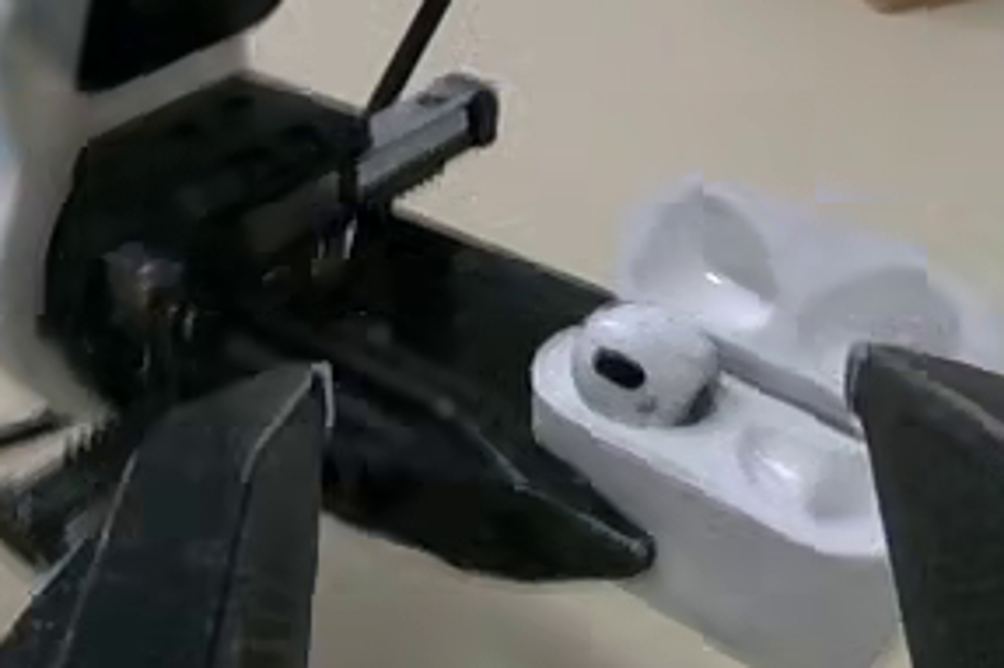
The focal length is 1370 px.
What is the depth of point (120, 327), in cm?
21.7
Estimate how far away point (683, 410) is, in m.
0.164
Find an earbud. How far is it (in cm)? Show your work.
Location: (645, 365)
Edge pixels: (575, 365), (718, 365)
Span in pixels = 718 - 575 = 143 px
Actual span ≈ 1.7 cm
Distance from the camera = focal length · actual span / span in pixels = 1370 · 1.7 / 143 = 16.3 cm
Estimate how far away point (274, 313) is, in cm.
21.0
